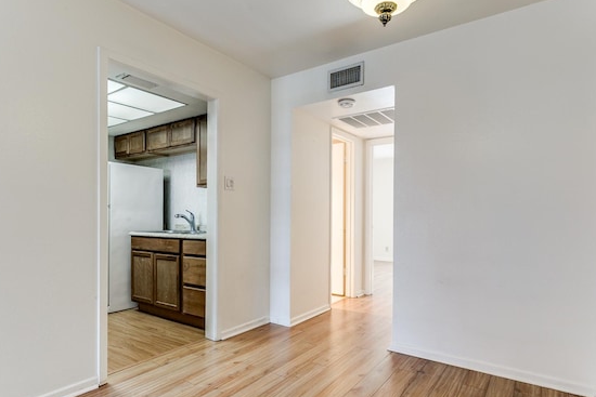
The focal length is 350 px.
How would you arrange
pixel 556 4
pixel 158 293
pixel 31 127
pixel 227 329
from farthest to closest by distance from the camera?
pixel 158 293, pixel 227 329, pixel 556 4, pixel 31 127

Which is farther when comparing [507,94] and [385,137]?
[385,137]

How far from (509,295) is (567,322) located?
328 millimetres

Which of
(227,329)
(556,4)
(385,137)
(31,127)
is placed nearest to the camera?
(31,127)

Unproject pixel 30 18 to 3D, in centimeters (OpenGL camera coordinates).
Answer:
(-145, 98, -193)

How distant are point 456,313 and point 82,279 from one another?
2.51 metres

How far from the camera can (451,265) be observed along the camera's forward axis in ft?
8.43

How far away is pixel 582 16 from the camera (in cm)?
221

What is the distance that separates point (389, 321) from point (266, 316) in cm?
127

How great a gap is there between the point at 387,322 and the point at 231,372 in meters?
1.80

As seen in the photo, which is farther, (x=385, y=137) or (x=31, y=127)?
(x=385, y=137)

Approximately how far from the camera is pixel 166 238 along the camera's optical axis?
3.63 meters

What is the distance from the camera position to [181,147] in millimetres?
4272

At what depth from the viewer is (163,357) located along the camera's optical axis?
2641 millimetres

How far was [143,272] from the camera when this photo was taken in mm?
3862

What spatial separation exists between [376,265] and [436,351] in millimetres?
5176

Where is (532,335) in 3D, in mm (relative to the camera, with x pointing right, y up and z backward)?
(1519, -893, -2267)

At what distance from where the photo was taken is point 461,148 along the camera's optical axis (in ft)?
8.42

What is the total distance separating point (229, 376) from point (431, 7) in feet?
9.19

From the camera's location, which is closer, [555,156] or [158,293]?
[555,156]

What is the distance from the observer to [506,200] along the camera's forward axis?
7.82 ft

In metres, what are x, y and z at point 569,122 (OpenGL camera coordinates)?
(1.69, 0.47, -2.21)

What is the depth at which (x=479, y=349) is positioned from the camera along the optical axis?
2442 mm
